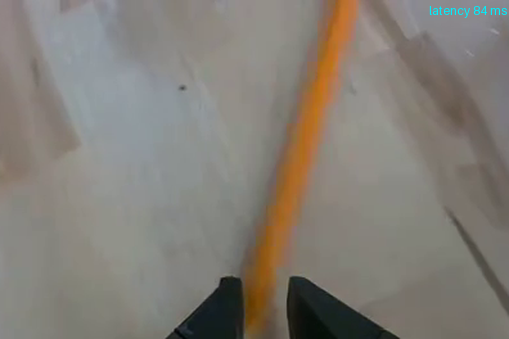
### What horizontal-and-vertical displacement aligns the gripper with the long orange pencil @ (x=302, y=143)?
1.0 cm to the right, 3.7 cm up

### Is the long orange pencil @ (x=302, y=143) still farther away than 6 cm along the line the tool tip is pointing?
no

